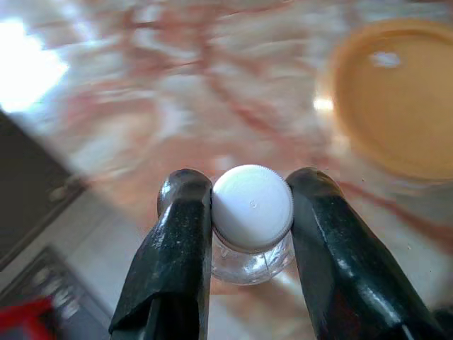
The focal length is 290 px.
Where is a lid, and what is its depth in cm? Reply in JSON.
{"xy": [392, 74], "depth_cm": 20.7}
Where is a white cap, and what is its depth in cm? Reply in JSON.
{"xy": [252, 198], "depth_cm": 8.8}
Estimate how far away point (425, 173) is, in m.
0.173
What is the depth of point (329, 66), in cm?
20.1
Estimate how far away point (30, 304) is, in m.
0.874
